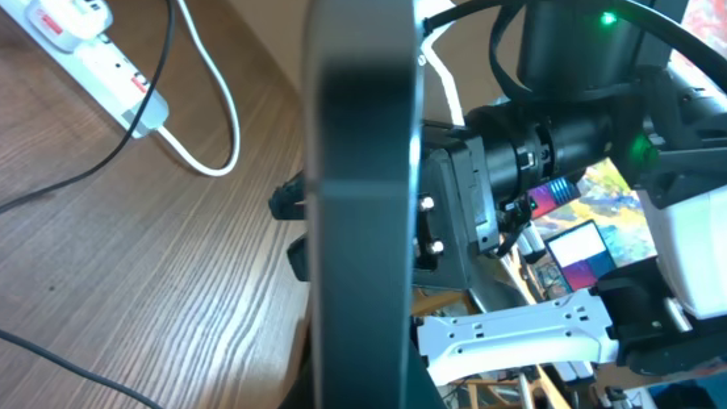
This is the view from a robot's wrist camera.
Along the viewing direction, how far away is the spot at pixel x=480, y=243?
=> 208 mm
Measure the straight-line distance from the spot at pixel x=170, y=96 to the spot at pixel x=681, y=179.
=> 532 mm
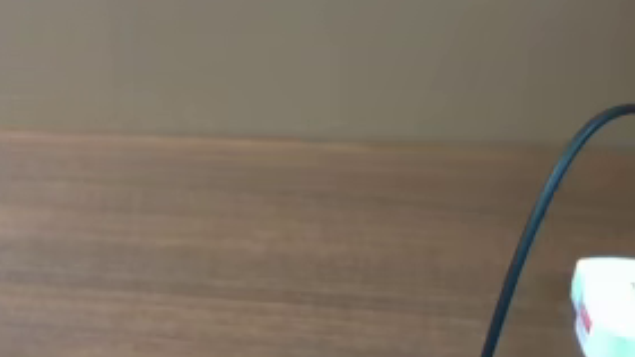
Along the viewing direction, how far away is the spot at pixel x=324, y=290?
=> 446 mm
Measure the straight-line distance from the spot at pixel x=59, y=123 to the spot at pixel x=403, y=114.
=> 312 mm
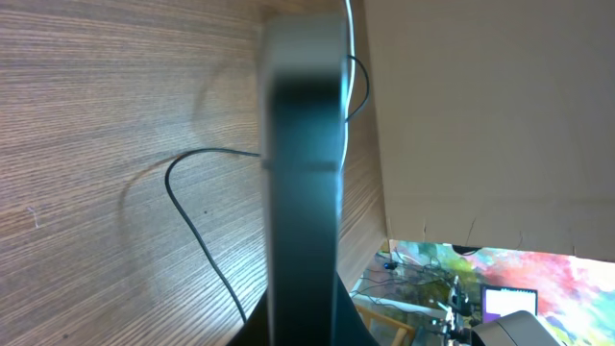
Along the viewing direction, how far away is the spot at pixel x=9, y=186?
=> 228 mm
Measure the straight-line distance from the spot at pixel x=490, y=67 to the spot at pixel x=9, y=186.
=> 802 mm
